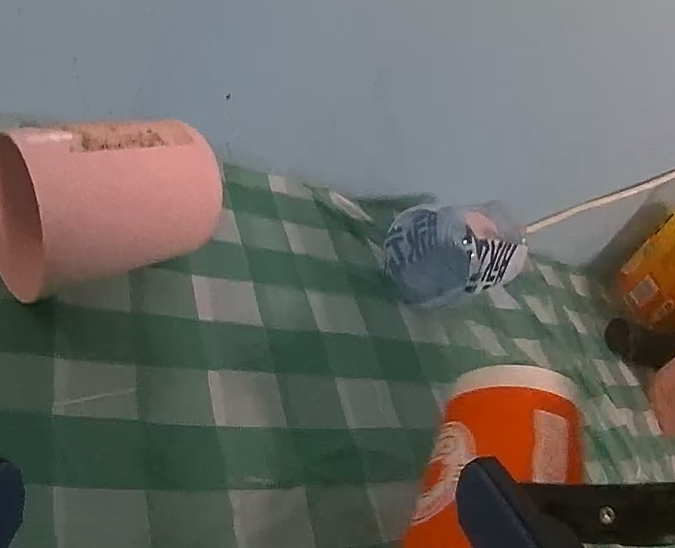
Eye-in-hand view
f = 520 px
Order the spot at <78, 104> and the pink cup at <104, 211> by distance to the camera: which is closest? Tell me briefly.

It looks like the pink cup at <104, 211> is nearer.

For the log: distance between the pink cup at <104, 211> and the spot at <293, 268>? (in cm) A rough figure will do. Tell me briefly.

It comes to 14 centimetres.

As seen in the photo, which lies farther from the camera: the spot at <190, 319> or the spot at <591, 171>? Tell me briefly.

I'd go with the spot at <591, 171>.

